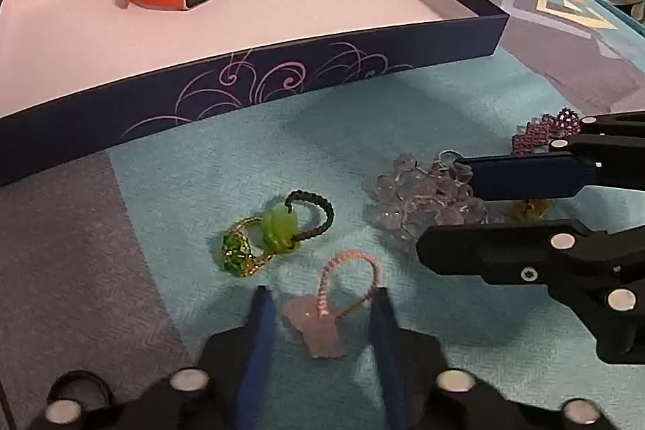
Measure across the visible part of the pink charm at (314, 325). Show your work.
Actual size: about 2.3 cm
Edges: (297, 297), (336, 358)
Size in pixels = sqrt((336 - 297)^2 + (358 - 297)^2) = 72 px
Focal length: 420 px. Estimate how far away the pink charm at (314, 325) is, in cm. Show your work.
Distance = focal length * actual size / size in pixels = 420 * 2.3 / 72 = 13.4 cm
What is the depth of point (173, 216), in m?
0.15
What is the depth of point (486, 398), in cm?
7.0
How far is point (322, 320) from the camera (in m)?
0.13
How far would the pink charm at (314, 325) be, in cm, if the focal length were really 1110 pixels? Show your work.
Distance = focal length * actual size / size in pixels = 1110 * 2.3 / 72 = 35.5 cm
